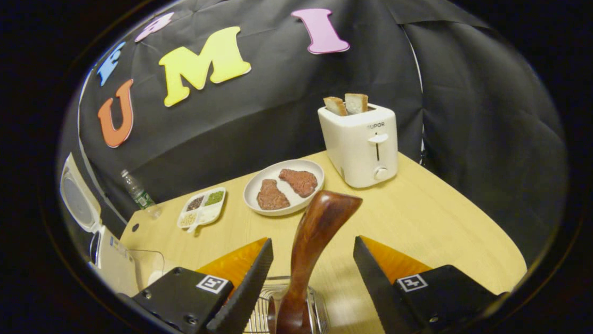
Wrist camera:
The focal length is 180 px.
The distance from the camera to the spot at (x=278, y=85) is 53.5 cm.
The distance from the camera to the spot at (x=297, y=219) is 31.1 cm.
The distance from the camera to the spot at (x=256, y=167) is 64.5 cm.
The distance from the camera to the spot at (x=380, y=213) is 26.2 cm.
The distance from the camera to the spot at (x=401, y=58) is 51.8 cm.
